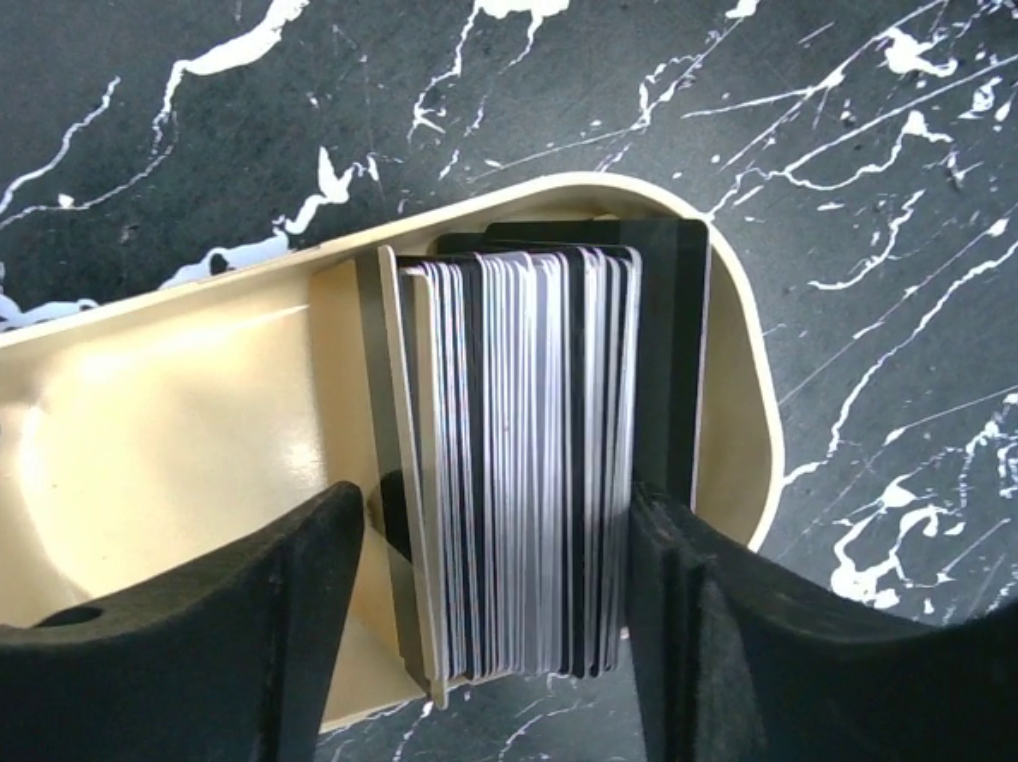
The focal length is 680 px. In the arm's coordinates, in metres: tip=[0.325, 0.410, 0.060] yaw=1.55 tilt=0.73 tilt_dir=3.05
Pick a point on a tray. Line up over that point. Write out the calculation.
Tray: at (165, 423)
Going straight down, the gripper lands at: (489, 493)
Offset right in the picture: about -0.083 m
Offset up in the picture: about 0.009 m
Picture right, in the arm's axes = (cos(yaw), sin(yaw)) = (cos(1.55), sin(1.55)) = (0.021, 1.000)
Picture up, in the arm's axes = (-sin(yaw), cos(yaw)) = (-1.000, 0.021)
Move = offset right * picture right + offset up * picture up = -0.083 * (0.021, 1.000) + 0.009 * (-1.000, 0.021) = (-0.011, -0.083) m
Target = tip + move = (0.325, 0.410) + (-0.011, -0.083) = (0.314, 0.327) m
Distance to move = sqrt((-0.011)^2 + (-0.083)^2) = 0.084 m
Lined up already (within 0.02 m)? 0.084 >= 0.02, so no
